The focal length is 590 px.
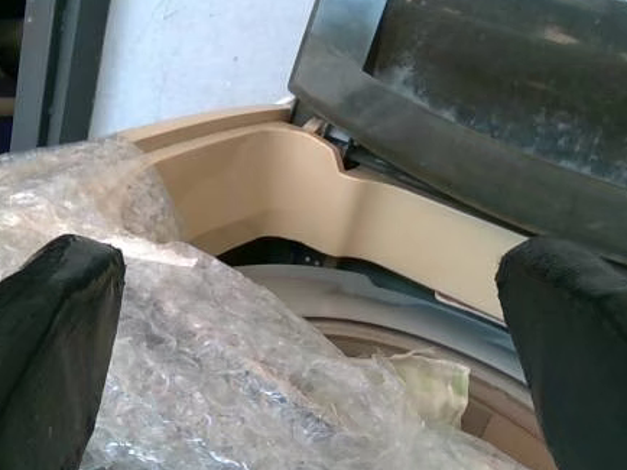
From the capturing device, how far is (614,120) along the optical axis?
394mm

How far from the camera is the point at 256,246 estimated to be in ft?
1.536

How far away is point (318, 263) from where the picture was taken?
483mm

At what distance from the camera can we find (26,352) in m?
0.062

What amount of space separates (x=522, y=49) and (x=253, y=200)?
21.6 cm

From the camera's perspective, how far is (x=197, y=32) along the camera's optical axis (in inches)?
25.84

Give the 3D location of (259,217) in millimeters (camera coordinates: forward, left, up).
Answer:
(449, 43, 14)

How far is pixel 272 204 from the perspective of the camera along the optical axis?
1.497 feet

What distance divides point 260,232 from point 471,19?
0.722ft

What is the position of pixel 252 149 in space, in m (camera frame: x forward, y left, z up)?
(0.414, 0.045, 0.061)

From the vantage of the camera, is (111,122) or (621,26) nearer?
(621,26)

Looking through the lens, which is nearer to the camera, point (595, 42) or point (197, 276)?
point (197, 276)

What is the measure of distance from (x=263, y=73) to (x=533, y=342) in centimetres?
58.6

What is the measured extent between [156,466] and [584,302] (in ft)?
0.294

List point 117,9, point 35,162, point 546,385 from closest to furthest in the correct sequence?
1. point 546,385
2. point 35,162
3. point 117,9

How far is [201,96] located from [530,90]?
390 millimetres

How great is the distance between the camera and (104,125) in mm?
741

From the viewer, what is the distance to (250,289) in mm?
180

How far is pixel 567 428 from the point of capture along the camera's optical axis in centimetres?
8.7

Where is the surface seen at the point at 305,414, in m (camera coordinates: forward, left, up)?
(0.137, 0.002, -0.041)

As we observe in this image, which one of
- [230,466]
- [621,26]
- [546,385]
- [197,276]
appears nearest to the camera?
[546,385]

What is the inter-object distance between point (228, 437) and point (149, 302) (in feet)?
0.141

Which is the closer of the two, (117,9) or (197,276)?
(197,276)
